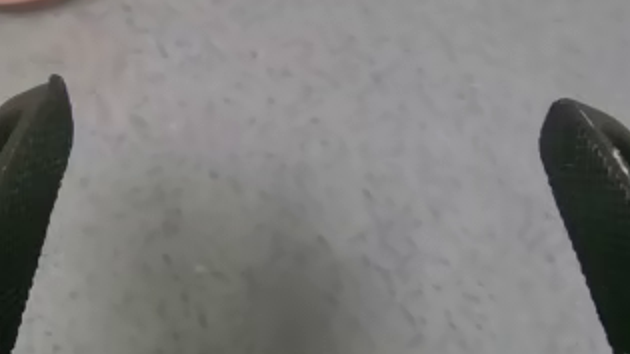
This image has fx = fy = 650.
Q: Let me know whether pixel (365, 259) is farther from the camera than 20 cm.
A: Yes.
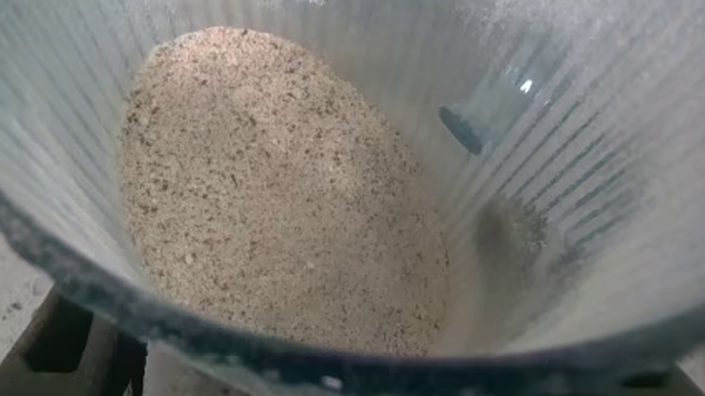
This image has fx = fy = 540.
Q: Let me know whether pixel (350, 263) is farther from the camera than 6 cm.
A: Yes.
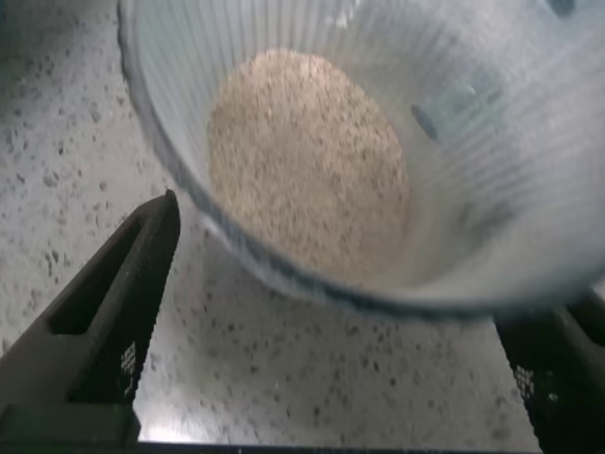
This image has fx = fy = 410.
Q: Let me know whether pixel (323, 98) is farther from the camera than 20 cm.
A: No.
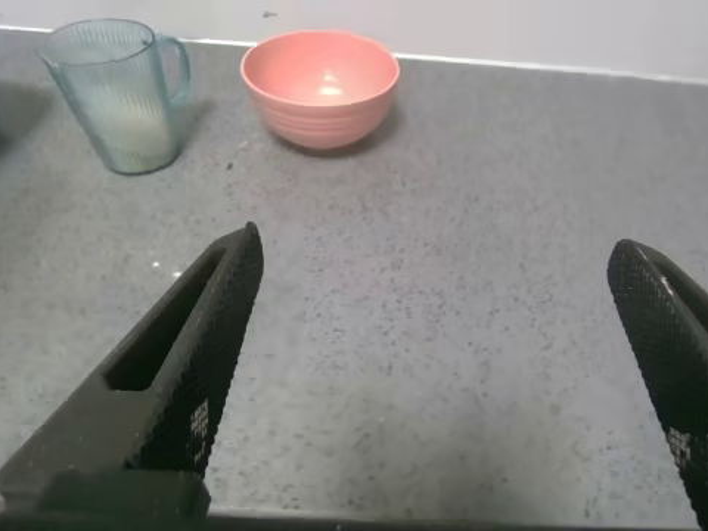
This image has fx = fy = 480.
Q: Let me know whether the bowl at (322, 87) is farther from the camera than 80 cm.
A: No.
